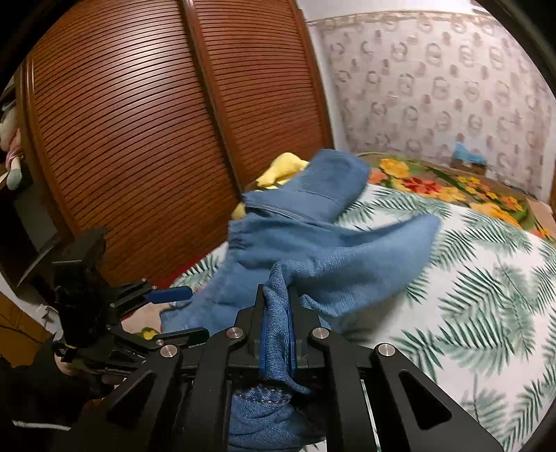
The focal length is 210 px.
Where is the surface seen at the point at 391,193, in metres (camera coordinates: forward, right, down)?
(0.404, 0.246, -0.096)

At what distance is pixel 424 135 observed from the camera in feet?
4.778

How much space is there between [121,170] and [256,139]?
1.837ft

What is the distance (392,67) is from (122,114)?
6.593ft

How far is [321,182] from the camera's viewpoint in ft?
1.369

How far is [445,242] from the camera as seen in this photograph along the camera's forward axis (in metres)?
0.270

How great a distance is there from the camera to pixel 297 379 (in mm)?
71

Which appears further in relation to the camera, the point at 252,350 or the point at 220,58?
the point at 220,58

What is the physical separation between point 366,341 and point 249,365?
19.1cm

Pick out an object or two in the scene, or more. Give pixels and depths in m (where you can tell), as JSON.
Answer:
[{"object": "floral blanket", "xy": [433, 188], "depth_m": 0.936}, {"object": "bed sheet", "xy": [487, 296]}, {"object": "slatted wooden doors", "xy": [139, 139], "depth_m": 0.554}, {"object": "pants", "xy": [330, 250]}]

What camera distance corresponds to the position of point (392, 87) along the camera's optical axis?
1384mm

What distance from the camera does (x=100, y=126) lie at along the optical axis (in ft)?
1.457

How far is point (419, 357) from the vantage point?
0.171m

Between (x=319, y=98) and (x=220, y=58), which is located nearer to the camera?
(x=220, y=58)

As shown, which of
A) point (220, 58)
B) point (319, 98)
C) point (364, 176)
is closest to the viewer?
point (364, 176)

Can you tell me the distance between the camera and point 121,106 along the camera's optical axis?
1.537 feet

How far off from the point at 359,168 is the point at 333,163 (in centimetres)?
5.7

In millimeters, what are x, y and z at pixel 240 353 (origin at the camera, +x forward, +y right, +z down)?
(72, -12, 41)
